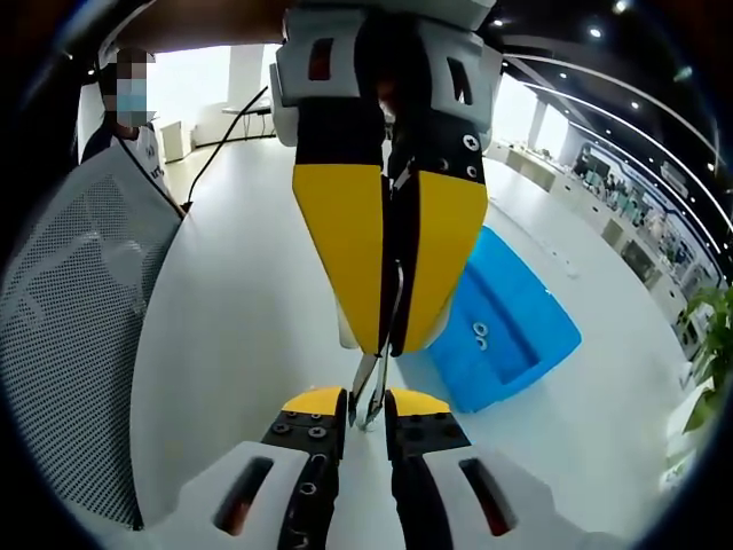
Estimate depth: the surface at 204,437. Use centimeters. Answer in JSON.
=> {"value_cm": 10.3}
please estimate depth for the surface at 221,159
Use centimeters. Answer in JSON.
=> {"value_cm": 47.8}
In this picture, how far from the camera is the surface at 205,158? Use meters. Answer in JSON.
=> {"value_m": 2.726}
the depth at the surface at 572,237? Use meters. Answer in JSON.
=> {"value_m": 0.452}
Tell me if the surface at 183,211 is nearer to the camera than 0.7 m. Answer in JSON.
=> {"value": true}
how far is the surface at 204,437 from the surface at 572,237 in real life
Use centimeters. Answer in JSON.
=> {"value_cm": 74.6}
